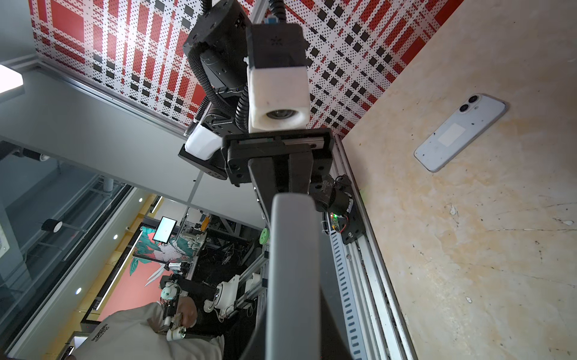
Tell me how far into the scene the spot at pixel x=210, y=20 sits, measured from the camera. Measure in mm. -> 183
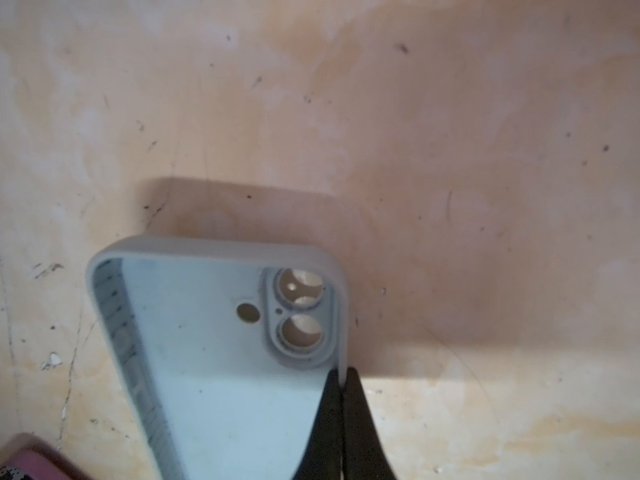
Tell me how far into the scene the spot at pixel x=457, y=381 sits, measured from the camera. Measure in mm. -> 94
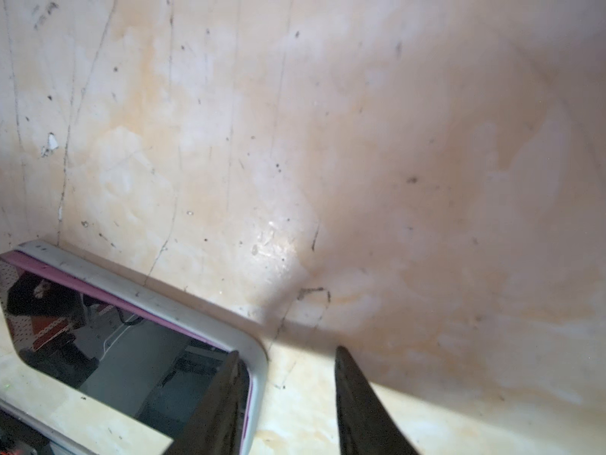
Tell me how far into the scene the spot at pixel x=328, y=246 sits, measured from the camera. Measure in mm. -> 84
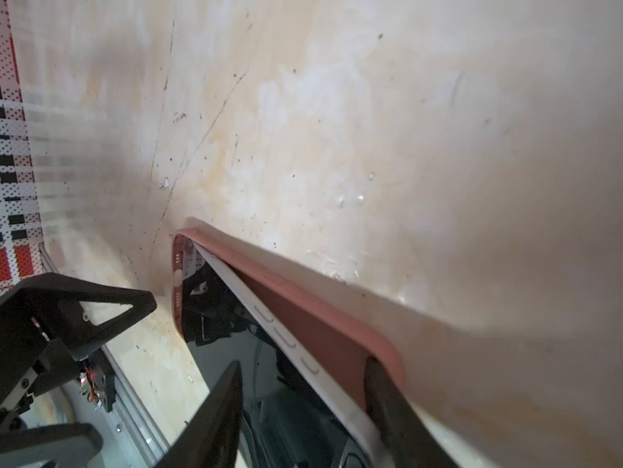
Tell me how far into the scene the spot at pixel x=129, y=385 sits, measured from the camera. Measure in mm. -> 304
